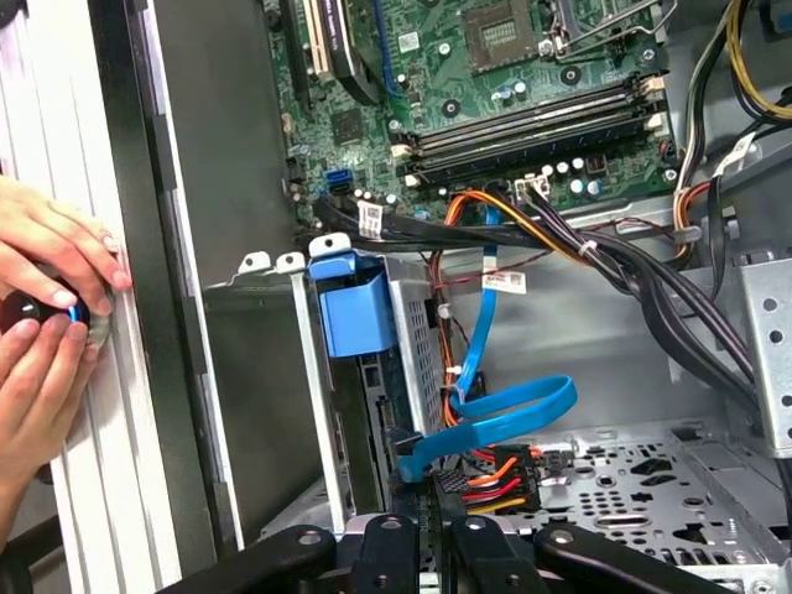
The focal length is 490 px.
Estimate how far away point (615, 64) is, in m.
0.293
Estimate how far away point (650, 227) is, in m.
0.296
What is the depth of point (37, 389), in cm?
36.8
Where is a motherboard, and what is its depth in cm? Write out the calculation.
Pixel: (416, 102)
Edges: (282, 113), (665, 97)
Apparent span = √((665 − 282)² + (113 − 97)²) = 383 px
Physical span ≈ 24.5 cm
Depth = focal length × physical span / apparent span = 490 × 24.5 / 383 = 31.3 cm
